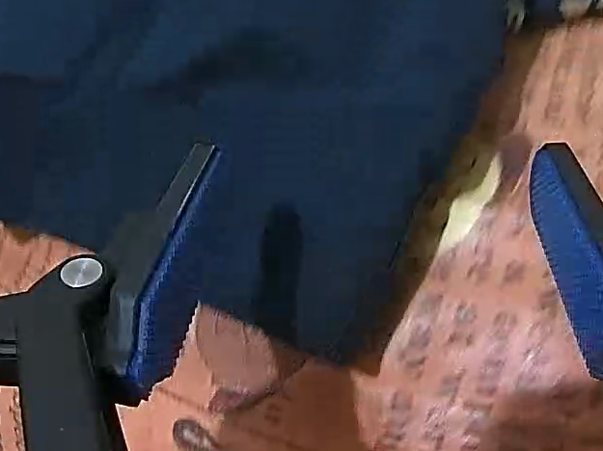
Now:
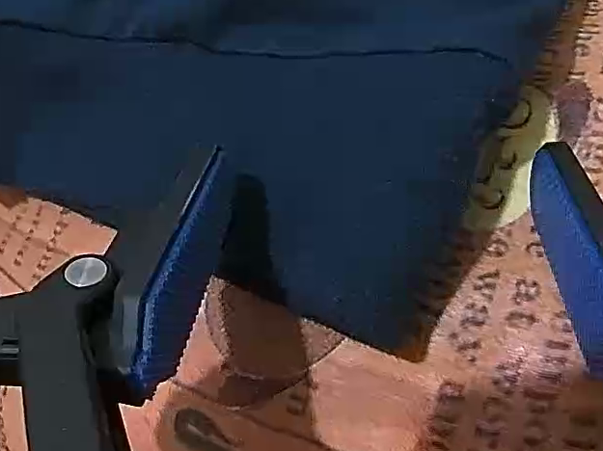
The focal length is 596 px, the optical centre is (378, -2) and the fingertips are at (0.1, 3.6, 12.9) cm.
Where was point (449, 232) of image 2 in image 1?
[398, 268]
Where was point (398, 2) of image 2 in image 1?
[360, 57]
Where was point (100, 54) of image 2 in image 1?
[97, 107]
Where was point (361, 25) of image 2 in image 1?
[327, 78]
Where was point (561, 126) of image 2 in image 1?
[502, 172]
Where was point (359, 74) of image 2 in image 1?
[321, 130]
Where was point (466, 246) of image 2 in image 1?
[416, 278]
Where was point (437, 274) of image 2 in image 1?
[388, 300]
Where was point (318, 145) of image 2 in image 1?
[287, 193]
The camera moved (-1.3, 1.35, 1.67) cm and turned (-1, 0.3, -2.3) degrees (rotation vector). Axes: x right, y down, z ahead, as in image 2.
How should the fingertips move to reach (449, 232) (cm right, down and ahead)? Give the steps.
Match in image 1: (398, 268)
Lens distortion: noticeable, but triangulation still works here
Corrected for the turn = (398, 268) rotated by (1, -0.3, 2.3) degrees = (384, 256)
Parallax in x = 384 - 449 = -65 px
Pixels from centre = 384 - 378 = 6 px
Depth = (focal length * move right - pixels from centre * move ahead) / parallax = (596 * (-1.3) - 6 * 1.67) / (-65) = (-774.8 - 10.02) / (-65) = -784.82 / (-65) = 12.1 cm
Right of the camera ~ 1.5 cm
Down from the camera ~ 5.1 cm
Offset = (right, down, depth) - fingertips = (1.5, 5.1, 12.1) - (0.1, 3.6, 12.9) = (1.4, 1.5, -0.8) cm
Between the fingers? maybe
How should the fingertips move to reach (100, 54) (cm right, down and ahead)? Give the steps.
Match in image 1: (97, 107)
Lens distortion: too large to triangulate
Depth by eye ~ 15.7 cm
Right of the camera ~ -8.0 cm
Down from the camera ~ 1.6 cm
Offset = (right, down, depth) - fingertips = (-8.0, 1.6, 15.7) - (0.1, 3.6, 12.9) = (-8.1, -2.0, 2.8) cm
Between the fingers? no
